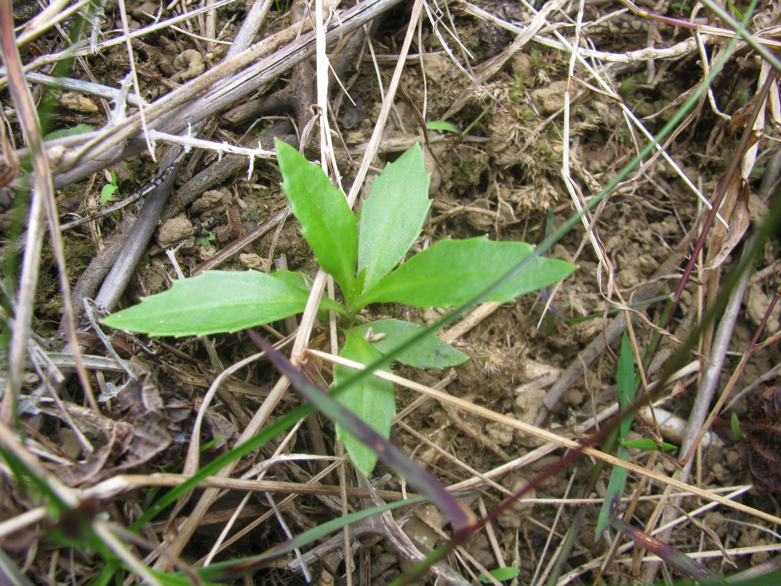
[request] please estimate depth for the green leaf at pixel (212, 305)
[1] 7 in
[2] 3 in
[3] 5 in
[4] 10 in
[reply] 3
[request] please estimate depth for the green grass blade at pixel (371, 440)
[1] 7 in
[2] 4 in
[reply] 2
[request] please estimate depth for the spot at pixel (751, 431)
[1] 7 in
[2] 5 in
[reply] 1
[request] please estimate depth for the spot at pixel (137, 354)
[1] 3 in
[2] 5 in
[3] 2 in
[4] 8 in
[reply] 2
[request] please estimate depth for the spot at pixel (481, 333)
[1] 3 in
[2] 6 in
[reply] 2
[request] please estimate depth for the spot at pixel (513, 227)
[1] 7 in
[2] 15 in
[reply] 1
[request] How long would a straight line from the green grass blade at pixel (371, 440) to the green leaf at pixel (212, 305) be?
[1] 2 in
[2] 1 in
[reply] 1
